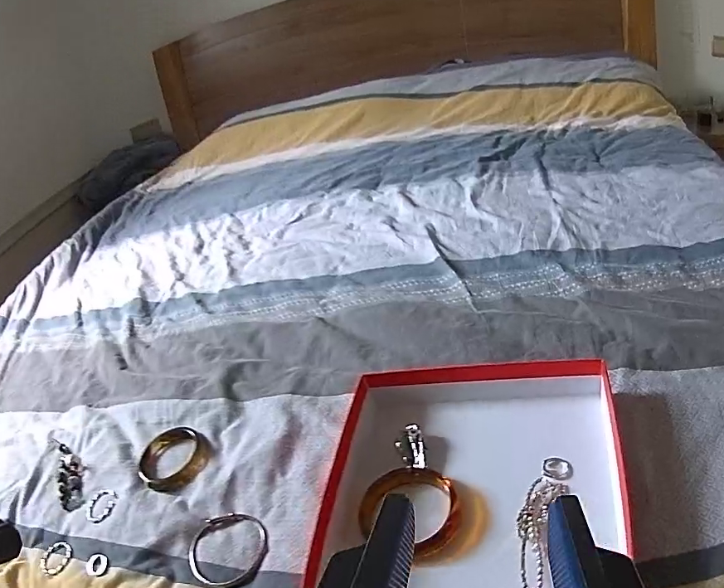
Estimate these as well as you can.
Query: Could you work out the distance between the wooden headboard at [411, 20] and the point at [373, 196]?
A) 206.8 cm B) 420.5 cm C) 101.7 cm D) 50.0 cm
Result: C) 101.7 cm
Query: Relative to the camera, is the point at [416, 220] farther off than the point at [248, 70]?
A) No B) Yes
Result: A) No
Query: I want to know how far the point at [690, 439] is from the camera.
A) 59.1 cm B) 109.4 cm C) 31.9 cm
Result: C) 31.9 cm
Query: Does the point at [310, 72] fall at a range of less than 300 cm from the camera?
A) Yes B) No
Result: A) Yes
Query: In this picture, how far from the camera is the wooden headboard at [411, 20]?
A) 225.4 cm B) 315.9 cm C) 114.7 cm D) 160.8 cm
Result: D) 160.8 cm
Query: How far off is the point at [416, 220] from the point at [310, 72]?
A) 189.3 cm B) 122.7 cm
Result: B) 122.7 cm
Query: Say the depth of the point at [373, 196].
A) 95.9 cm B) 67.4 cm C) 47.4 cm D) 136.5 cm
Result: A) 95.9 cm
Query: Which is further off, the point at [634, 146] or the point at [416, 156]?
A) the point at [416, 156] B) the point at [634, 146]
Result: A) the point at [416, 156]
